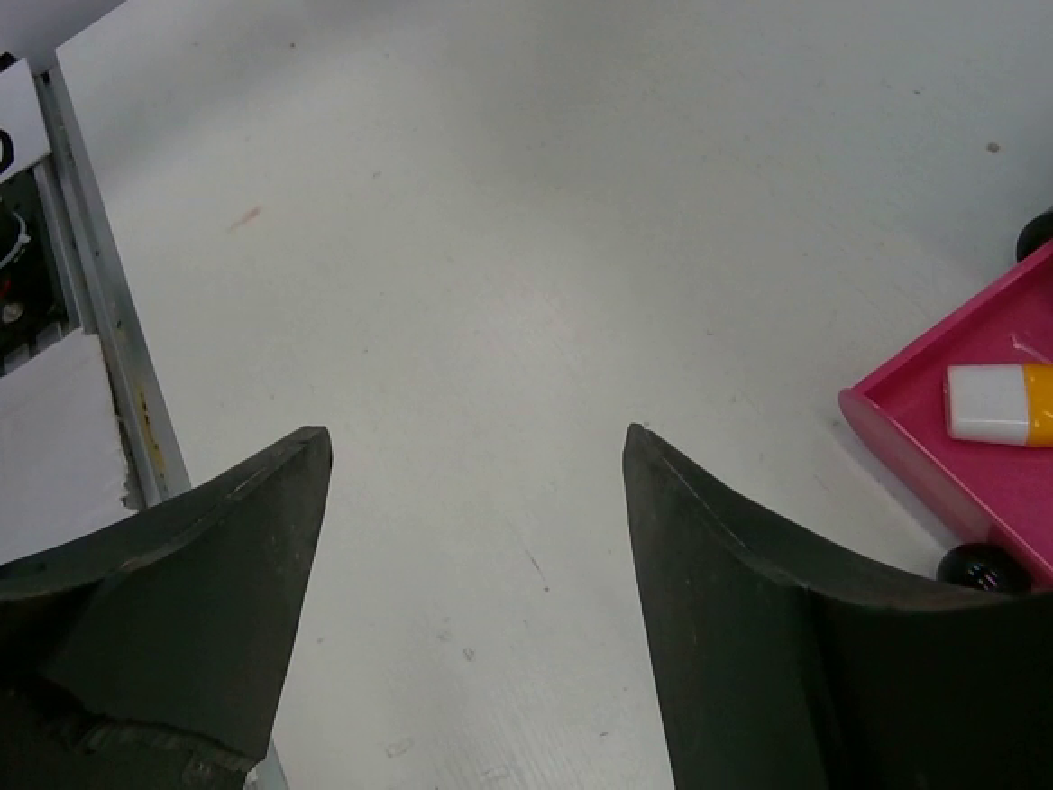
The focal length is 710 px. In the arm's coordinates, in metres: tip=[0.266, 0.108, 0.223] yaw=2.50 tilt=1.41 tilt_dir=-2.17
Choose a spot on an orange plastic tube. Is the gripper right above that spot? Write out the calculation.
Orange plastic tube: at (1037, 406)
Where the gripper would land: (613, 620)
Gap right in the image ~ 0.183 m
Gap up in the image ~ 0.068 m
Image right, in the arm's axes = (cos(yaw), sin(yaw)) = (cos(2.50), sin(2.50)) = (-0.801, 0.598)
Image up, in the arm's axes = (-sin(yaw), cos(yaw)) = (-0.598, -0.801)
Move = gap right * image right + gap up * image up = 0.183 * (-0.801, 0.598) + 0.068 * (-0.598, -0.801) = (-0.187, 0.055) m
New position = tip + move = (0.266, 0.108) + (-0.187, 0.055) = (0.079, 0.163) m
Length of the move = sqrt((-0.187)**2 + 0.055**2) = 0.195 m
Lined up (within 0.02 m)? 0.195 >= 0.02, so no
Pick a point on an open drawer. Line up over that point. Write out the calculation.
Open drawer: at (1019, 330)
Where the gripper would land: (613, 620)
Gap right in the image ~ 0.194 m
Gap up in the image ~ 0.111 m
Image right, in the arm's axes = (cos(yaw), sin(yaw)) = (cos(2.50), sin(2.50)) = (-0.801, 0.598)
Image up, in the arm's axes = (-sin(yaw), cos(yaw)) = (-0.598, -0.801)
Move = gap right * image right + gap up * image up = 0.194 * (-0.801, 0.598) + 0.111 * (-0.598, -0.801) = (-0.222, 0.027) m
New position = tip + move = (0.266, 0.108) + (-0.222, 0.027) = (0.044, 0.135) m
Length of the move = sqrt((-0.222)**2 + 0.027**2) = 0.224 m
Lined up to begin with (within 0.02 m)? 0.224 >= 0.02, so no
